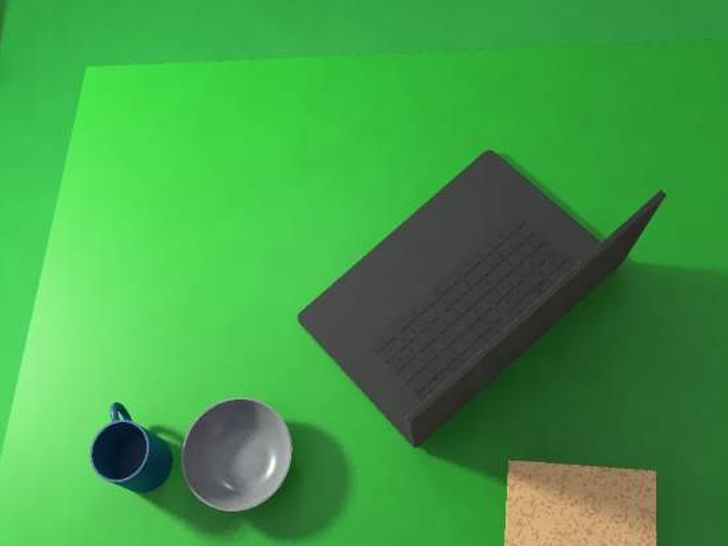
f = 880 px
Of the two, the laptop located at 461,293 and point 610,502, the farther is the laptop located at 461,293.
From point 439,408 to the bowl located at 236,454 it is 12.5 inches.
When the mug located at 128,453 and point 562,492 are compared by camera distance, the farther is the mug located at 128,453.
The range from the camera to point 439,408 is 37.7 inches.
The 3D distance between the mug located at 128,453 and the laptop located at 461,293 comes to 19.3 inches.
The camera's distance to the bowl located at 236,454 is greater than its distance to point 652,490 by 6.6 inches.
